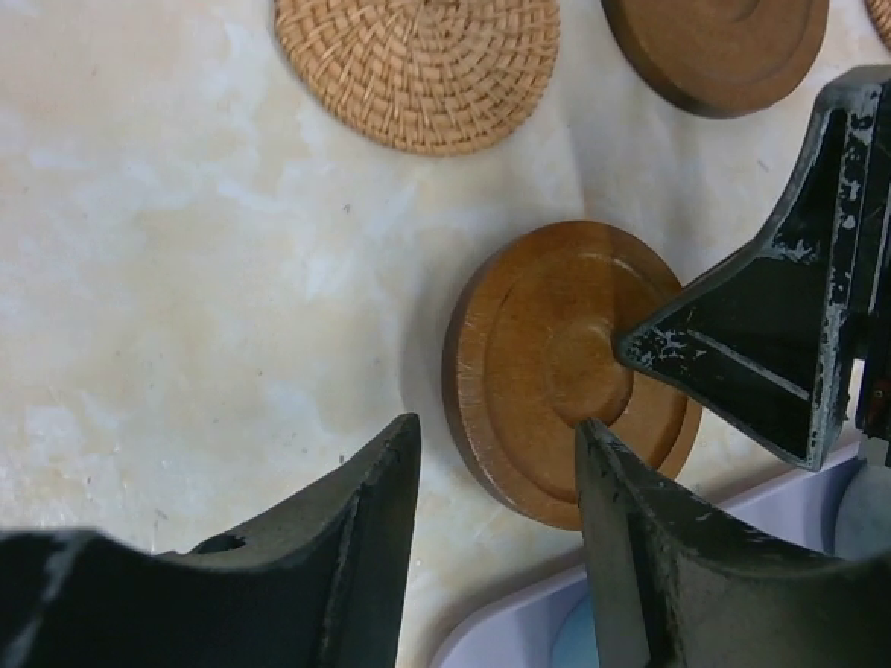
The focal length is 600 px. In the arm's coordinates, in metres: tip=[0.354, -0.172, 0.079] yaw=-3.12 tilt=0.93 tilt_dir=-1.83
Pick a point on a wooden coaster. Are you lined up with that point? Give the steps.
Wooden coaster: at (721, 52)
Where the gripper would land, going straight down: (454, 419)
Error right in the picture: about 0.113 m
Error up in the picture: about 0.142 m
Picture right, in the arm's axes = (cos(yaw), sin(yaw)) = (cos(-3.12), sin(-3.12)) = (-1.000, -0.022)
Picture up, in the arm's axes = (-sin(yaw), cos(yaw)) = (0.022, -1.000)
Move = error right * picture right + error up * picture up = 0.113 * (-1.000, -0.022) + 0.142 * (0.022, -1.000) = (-0.110, -0.144) m
New position = tip + move = (0.354, -0.172) + (-0.110, -0.144) = (0.244, -0.316) m
Length of the move = sqrt((-0.110)^2 + (-0.144)^2) = 0.181 m
Lined up (within 0.02 m)? 0.181 >= 0.02, so no
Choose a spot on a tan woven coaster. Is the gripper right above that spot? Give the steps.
Tan woven coaster: at (437, 73)
Where the gripper would land, going straight down: (454, 419)
Error right in the picture: about -0.003 m
Error up in the picture: about 0.115 m
Picture right, in the arm's axes = (cos(yaw), sin(yaw)) = (cos(-3.12), sin(-3.12)) = (-1.000, -0.022)
Picture up, in the arm's axes = (-sin(yaw), cos(yaw)) = (0.022, -1.000)
Move = error right * picture right + error up * picture up = -0.003 * (-1.000, -0.022) + 0.115 * (0.022, -1.000) = (0.006, -0.115) m
New position = tip + move = (0.354, -0.172) + (0.006, -0.115) = (0.360, -0.287) m
Length of the move = sqrt(0.006^2 + (-0.115)^2) = 0.115 m
Lined up (within 0.02 m)? 0.115 >= 0.02, so no
